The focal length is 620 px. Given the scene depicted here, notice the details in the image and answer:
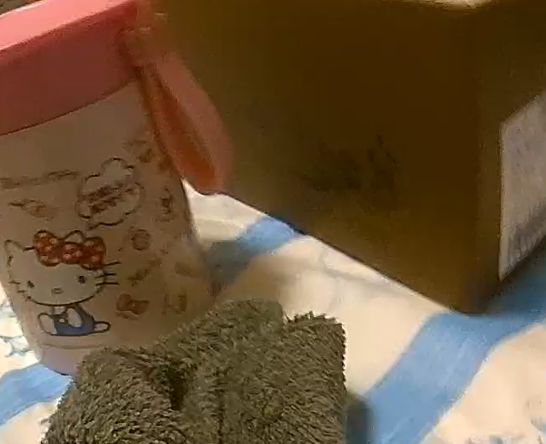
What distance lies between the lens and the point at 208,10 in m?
0.271

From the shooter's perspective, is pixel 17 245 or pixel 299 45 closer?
pixel 17 245

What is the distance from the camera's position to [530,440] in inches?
7.36

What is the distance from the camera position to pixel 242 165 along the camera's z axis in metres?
0.320

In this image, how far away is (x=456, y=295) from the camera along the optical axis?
0.785 feet

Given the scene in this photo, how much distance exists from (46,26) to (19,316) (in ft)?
0.399

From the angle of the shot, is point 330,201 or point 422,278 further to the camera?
point 330,201

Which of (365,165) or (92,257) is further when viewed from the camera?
(365,165)

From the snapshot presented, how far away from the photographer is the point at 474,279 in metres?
0.231

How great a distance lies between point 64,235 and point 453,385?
0.483ft

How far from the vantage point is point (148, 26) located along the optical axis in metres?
0.203

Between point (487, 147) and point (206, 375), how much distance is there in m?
0.122

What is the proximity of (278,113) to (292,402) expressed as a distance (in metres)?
0.158

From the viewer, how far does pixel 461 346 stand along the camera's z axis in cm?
22.7

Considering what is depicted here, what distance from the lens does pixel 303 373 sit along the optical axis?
0.152 metres

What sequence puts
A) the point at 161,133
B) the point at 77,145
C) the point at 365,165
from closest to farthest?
the point at 77,145
the point at 161,133
the point at 365,165

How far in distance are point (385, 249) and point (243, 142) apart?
91mm

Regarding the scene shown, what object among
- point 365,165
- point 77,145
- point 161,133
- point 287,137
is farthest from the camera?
point 287,137

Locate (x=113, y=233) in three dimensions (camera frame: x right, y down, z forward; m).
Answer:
(-0.056, 0.004, 0.218)

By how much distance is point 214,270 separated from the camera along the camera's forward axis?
29.0 centimetres

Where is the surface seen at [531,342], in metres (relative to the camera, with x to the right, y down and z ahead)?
(0.101, 0.041, 0.223)

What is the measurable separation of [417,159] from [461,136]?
0.024 meters

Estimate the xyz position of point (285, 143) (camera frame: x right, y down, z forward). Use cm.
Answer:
(0.6, -3.5, 28.1)
